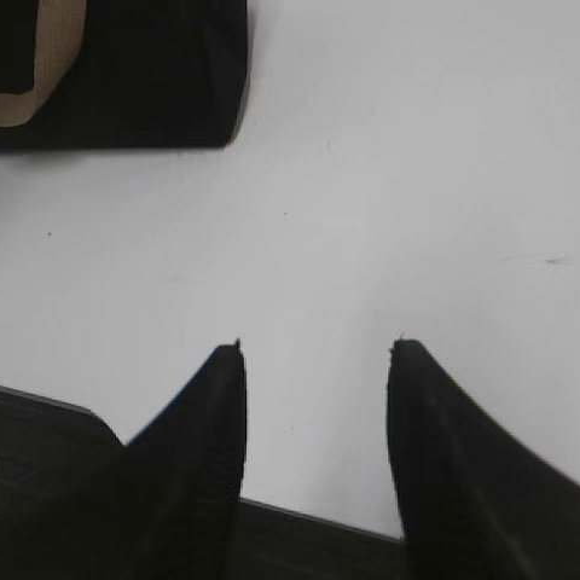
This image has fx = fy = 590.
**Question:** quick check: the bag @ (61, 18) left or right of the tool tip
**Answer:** Left

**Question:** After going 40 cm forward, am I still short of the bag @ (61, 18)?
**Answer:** No

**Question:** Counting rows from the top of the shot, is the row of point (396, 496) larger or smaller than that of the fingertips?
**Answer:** Larger

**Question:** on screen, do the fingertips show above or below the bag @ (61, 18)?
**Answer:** Below

